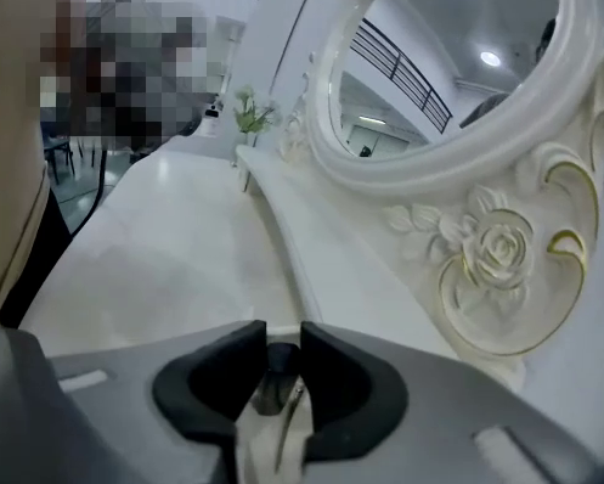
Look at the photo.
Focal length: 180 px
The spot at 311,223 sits 10in from the camera.
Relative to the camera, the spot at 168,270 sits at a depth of 8in.
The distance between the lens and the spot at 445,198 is 7in.
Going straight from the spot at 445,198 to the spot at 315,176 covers 10in.
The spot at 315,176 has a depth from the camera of 15in.
